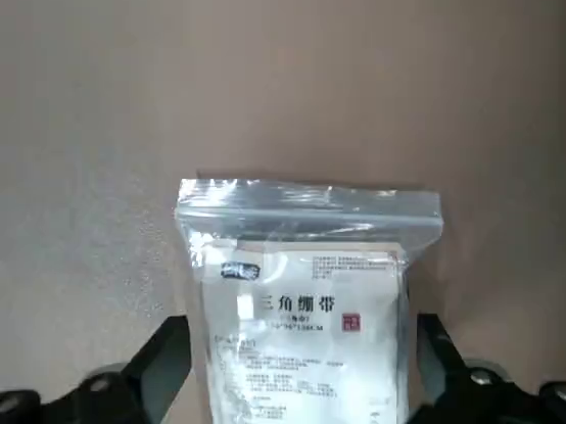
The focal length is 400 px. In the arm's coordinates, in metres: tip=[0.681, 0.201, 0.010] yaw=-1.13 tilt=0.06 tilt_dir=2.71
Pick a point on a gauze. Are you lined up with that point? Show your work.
Gauze: pixel (308, 313)
Going straight down, the gripper lands at: (306, 319)
Error right in the picture ≈ 0.002 m
Error up in the picture ≈ 0.012 m
Picture right, in the arm's axes = (cos(yaw), sin(yaw)) = (cos(-1.13), sin(-1.13)) = (0.427, -0.904)
Picture up, in the arm's axes = (-sin(yaw), cos(yaw)) = (0.904, 0.427)
Move = error right × picture right + error up × picture up = 0.002 × (0.427, -0.904) + 0.012 × (0.904, 0.427) = (0.012, 0.003) m
Target = tip + move = (0.681, 0.201) + (0.012, 0.003) = (0.693, 0.204) m
Length of the move = √(0.012² + 0.003²) = 0.012 m
Lined up (within 0.02 m)? 0.012 < 0.02, so yes
